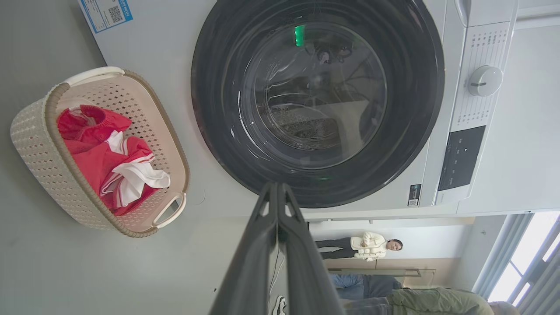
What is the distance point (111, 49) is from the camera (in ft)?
1.18

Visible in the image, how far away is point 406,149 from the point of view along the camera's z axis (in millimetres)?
374

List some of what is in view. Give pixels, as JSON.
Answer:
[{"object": "person", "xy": [369, 246]}, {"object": "bright window", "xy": [525, 253]}]

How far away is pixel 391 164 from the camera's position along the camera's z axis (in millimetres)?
389

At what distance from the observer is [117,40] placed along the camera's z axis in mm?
355

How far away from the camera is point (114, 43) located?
35.7 centimetres

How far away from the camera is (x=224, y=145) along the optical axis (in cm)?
42.0
